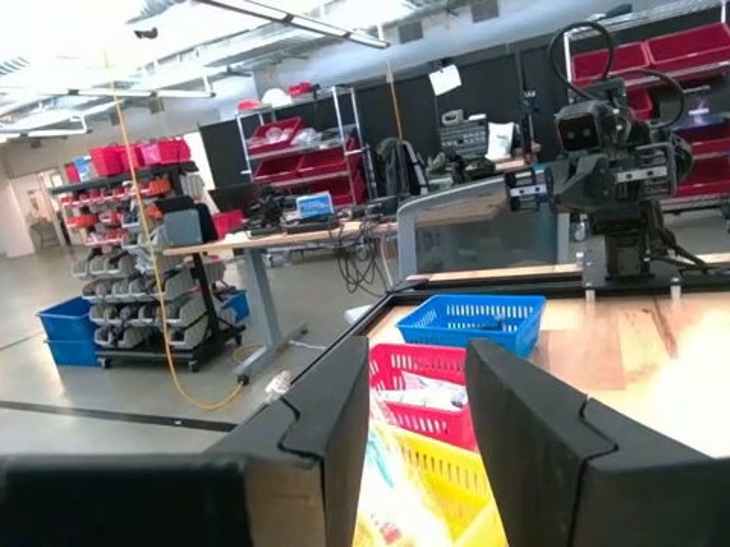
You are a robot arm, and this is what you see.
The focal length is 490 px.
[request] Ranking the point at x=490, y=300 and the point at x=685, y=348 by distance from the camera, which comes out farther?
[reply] the point at x=490, y=300
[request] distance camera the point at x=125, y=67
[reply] 4.96 m
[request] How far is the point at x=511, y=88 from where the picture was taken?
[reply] 4.41 m
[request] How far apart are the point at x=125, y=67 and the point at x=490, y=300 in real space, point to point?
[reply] 5.45 m
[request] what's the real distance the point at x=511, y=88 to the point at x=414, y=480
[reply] 4.64 m
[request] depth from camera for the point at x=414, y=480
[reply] 0.34 m
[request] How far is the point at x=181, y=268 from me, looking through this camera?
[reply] 3.10 m
